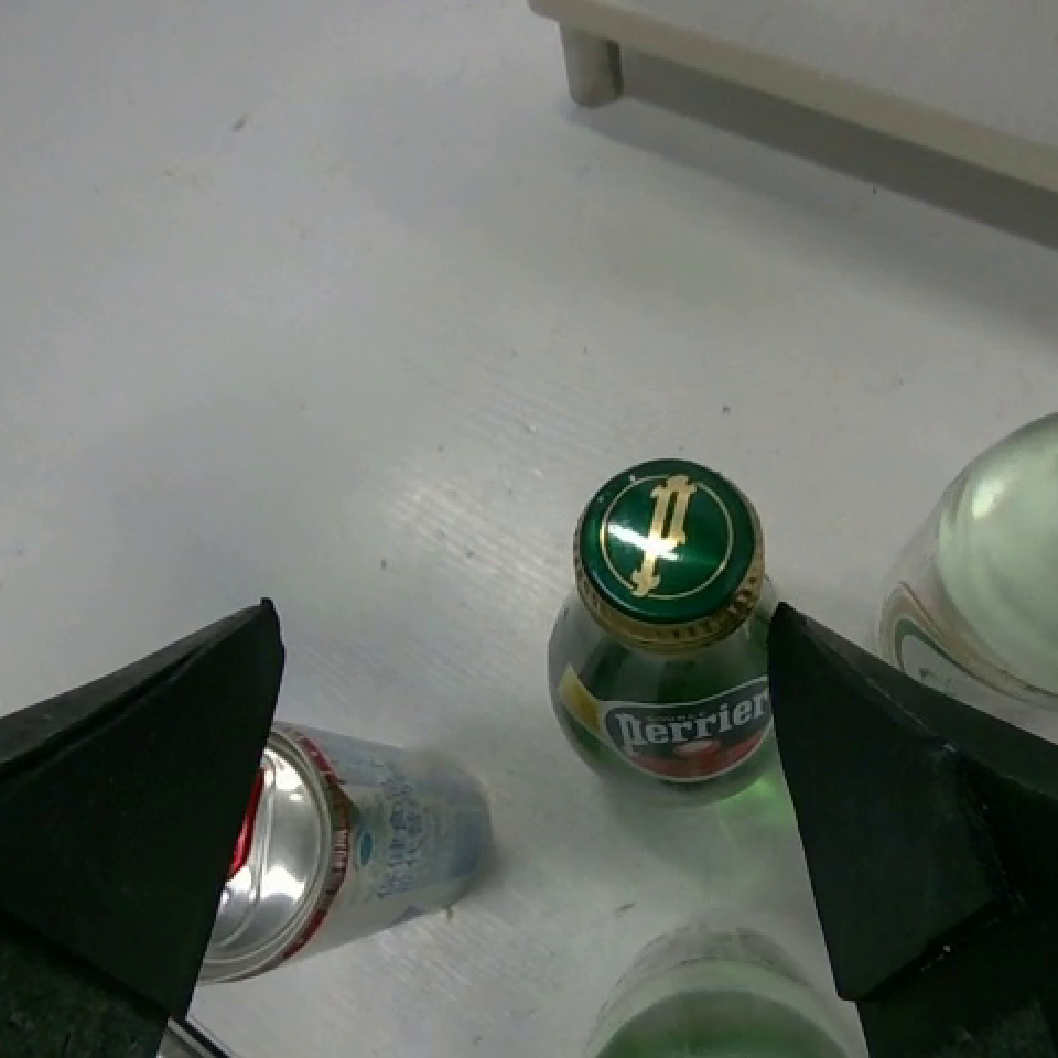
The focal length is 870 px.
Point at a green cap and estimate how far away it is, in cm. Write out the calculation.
Position in the image: (668, 556)
Opposite edges: (668, 459), (668, 646)
Size in the image = 646 - 459 = 187 px
Actual size ≈ 2.8 cm
Depth = focal length · actual size / size in the image = 870 · 2.8 / 187 = 13.0 cm
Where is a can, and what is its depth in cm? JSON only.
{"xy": [364, 836], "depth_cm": 18.8}
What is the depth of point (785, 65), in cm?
29.7
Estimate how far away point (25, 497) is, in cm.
36.8
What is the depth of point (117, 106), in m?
0.433
